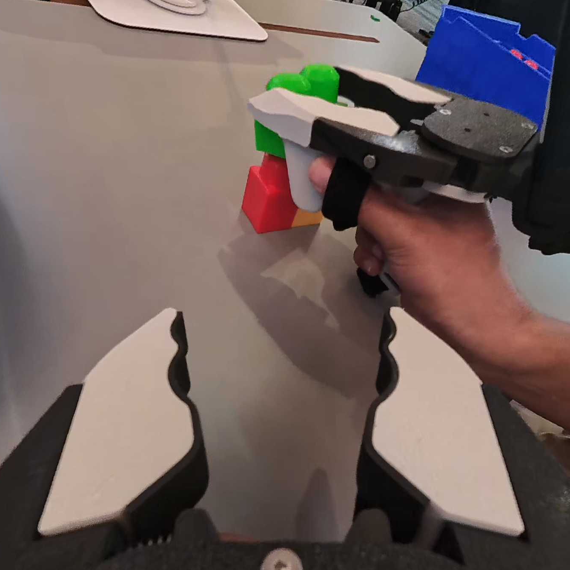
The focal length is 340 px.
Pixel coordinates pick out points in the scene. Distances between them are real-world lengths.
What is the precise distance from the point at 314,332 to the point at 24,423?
16.4cm

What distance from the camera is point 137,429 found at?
0.072 meters

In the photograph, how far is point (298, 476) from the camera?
0.166m

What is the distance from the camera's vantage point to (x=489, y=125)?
0.603 ft

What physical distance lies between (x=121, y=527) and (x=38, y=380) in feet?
0.471

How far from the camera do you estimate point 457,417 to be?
74 millimetres

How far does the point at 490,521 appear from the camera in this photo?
0.174ft

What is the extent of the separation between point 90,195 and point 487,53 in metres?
0.505

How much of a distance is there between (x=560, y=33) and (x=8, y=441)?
275 millimetres

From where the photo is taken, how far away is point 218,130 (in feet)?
1.170

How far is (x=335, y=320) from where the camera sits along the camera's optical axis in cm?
24.3

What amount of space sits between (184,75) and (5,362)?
35.4cm

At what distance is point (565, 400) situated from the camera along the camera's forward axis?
196mm

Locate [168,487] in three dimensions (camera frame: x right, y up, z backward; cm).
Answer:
(-2.2, -3.9, -6.0)

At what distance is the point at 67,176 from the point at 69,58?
17.4 cm

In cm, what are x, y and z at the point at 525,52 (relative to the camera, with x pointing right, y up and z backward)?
(39.3, 36.6, -62.0)

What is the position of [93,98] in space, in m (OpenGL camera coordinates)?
(-0.168, 0.158, -0.331)

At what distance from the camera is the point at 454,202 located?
0.638 feet
